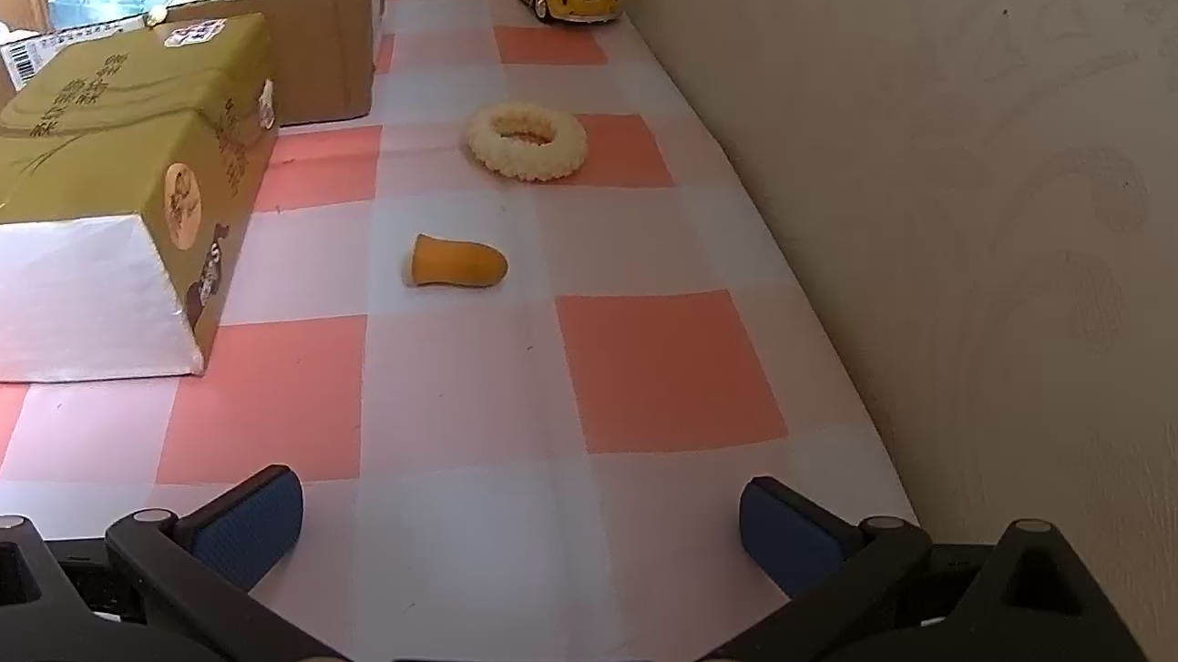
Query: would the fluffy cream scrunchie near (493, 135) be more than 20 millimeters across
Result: Yes.
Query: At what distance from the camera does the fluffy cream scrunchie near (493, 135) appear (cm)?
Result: 24 centimeters.
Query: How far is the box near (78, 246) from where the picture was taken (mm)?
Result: 139 millimeters.
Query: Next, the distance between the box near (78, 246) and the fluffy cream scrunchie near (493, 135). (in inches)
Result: 6 inches.
